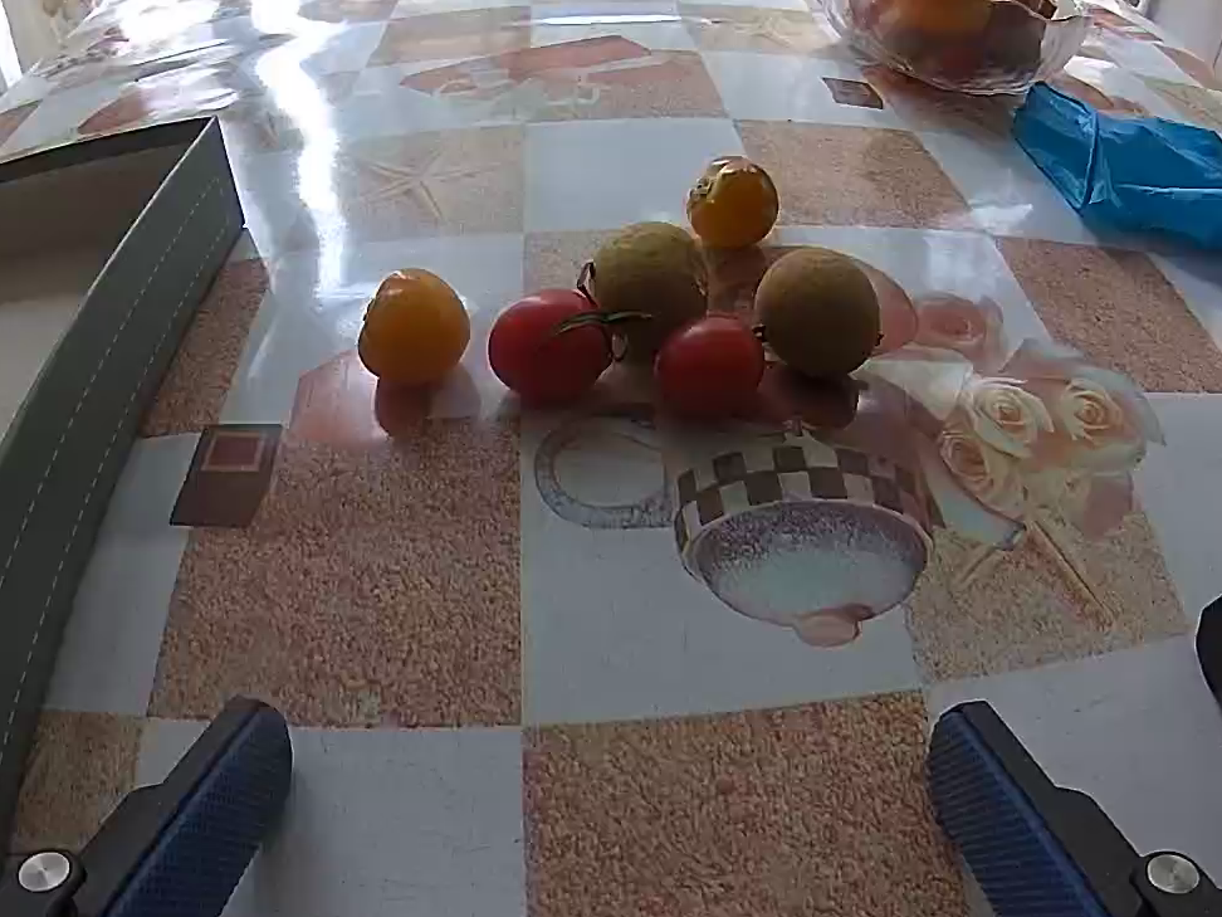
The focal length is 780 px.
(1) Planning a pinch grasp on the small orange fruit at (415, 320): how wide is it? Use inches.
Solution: 0.8 inches.
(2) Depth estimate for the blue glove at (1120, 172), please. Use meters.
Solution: 0.202 meters.
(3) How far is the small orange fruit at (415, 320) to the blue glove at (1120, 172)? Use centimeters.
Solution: 22.7 centimeters.
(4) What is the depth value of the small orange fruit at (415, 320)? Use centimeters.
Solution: 14.5 centimeters.
